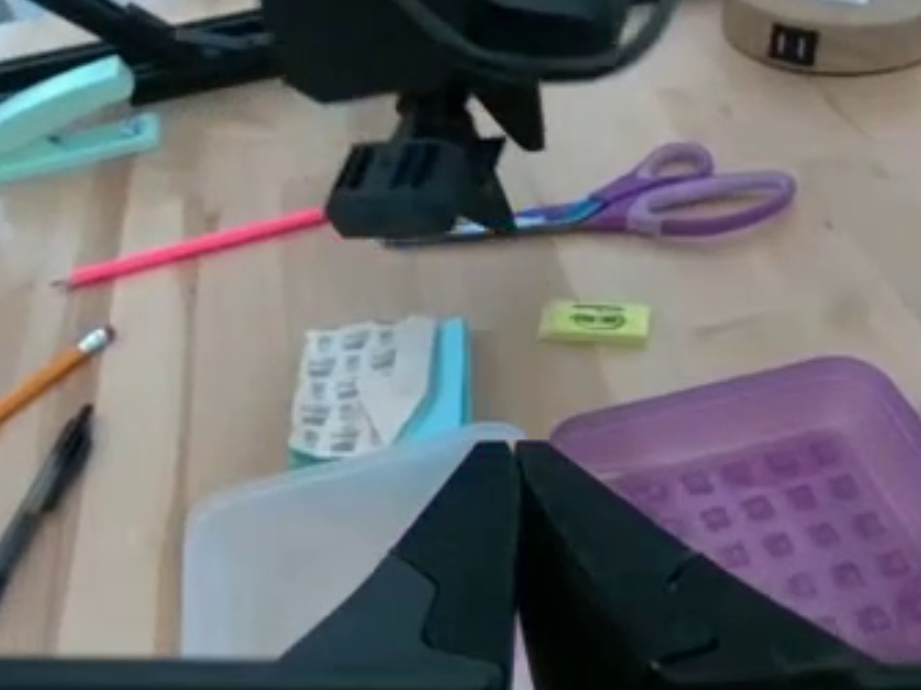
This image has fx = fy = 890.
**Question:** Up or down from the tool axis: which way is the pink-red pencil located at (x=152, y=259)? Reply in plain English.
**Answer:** To aim directly at the pink-red pencil located at (x=152, y=259), the end effector must shift, in its own frame, down.

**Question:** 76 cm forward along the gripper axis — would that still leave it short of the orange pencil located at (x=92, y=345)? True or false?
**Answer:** False.

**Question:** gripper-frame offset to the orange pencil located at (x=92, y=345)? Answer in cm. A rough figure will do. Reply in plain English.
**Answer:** The fingertips will meet the orange pencil located at (x=92, y=345) after a gripper-frame move of 18 cm to the left, 11 cm down and 32 cm forward.

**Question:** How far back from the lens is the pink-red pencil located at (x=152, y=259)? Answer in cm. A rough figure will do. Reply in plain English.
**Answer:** The pink-red pencil located at (x=152, y=259) has a depth from the camera of 49 cm.

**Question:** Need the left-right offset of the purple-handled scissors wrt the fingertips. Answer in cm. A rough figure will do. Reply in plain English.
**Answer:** The lateral offset of the purple-handled scissors from the gripper fingertips is 12 cm to the right.

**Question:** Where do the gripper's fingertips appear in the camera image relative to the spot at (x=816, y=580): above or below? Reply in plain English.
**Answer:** In the camera image, the gripper's fingertips are above the spot at (x=816, y=580).

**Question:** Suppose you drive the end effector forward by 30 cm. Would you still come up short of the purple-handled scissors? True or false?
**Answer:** True.

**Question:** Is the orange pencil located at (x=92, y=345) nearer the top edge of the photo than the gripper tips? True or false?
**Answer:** True.

